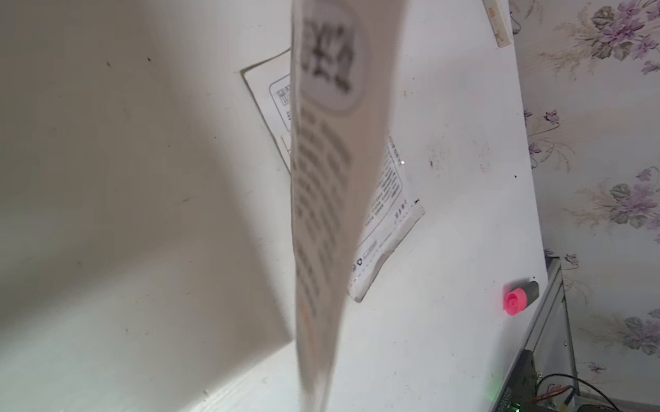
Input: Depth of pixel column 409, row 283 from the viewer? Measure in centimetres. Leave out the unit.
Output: 28.9
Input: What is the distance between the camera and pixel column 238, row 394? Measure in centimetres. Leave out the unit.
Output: 17.0
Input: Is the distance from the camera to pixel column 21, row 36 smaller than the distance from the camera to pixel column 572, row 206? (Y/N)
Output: Y.
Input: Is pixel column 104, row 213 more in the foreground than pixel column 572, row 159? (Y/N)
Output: Y.
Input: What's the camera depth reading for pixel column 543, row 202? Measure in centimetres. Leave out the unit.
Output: 63.2
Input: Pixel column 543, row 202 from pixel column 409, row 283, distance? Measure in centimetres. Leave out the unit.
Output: 46.1
